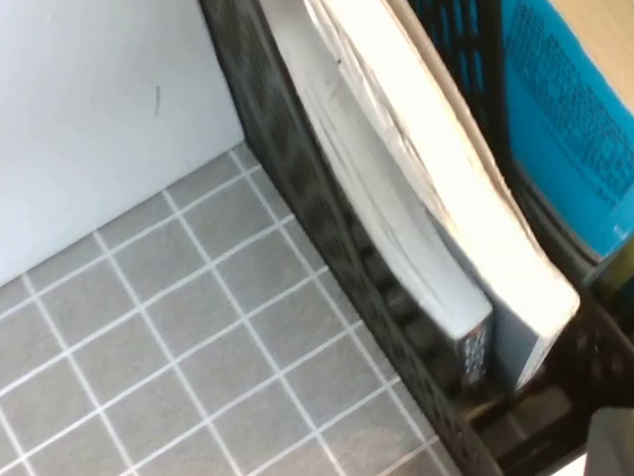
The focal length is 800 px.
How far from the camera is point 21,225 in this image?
1.522 feet

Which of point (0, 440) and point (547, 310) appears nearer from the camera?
point (547, 310)

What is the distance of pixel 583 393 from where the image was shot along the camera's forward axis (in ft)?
1.446

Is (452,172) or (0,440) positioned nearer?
(452,172)

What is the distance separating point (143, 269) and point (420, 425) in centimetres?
19.8

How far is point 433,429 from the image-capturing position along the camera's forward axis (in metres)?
0.457

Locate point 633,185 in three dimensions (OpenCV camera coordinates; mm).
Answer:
(120, -20, 302)

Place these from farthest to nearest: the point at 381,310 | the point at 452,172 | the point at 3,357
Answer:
1. the point at 3,357
2. the point at 381,310
3. the point at 452,172

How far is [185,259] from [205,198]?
44 millimetres

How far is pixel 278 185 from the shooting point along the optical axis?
19.93 inches

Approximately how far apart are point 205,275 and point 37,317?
10.5cm

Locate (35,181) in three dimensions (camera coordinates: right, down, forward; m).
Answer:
(-0.151, -0.030, 0.436)

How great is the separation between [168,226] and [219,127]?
0.073 meters

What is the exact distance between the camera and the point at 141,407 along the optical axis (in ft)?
1.556

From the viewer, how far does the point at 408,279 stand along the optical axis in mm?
286

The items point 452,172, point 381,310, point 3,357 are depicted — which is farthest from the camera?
point 3,357

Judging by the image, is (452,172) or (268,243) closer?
(452,172)

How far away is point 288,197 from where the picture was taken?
0.491 m

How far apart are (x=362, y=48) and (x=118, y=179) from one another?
269 mm

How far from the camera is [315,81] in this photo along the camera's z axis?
0.277m

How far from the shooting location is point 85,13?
0.355 meters

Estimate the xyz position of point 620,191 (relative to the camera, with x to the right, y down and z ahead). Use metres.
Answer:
(0.119, -0.018, 0.312)

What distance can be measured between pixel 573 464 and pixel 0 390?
329mm
